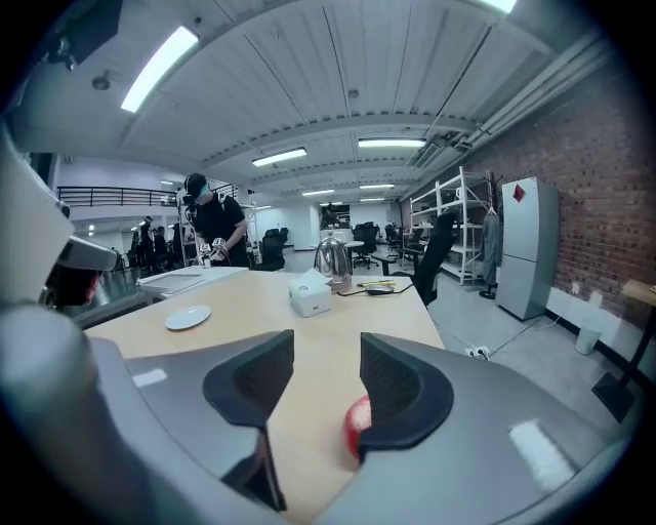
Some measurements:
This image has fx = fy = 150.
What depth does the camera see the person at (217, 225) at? 119 centimeters.
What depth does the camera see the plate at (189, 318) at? 37 centimeters.
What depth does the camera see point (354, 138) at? 264 centimeters.
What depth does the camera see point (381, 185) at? 448 centimeters.
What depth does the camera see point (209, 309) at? 43 centimeters.
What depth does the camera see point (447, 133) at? 207 centimeters.
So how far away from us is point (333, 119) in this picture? 204 centimeters.
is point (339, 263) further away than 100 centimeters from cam No.
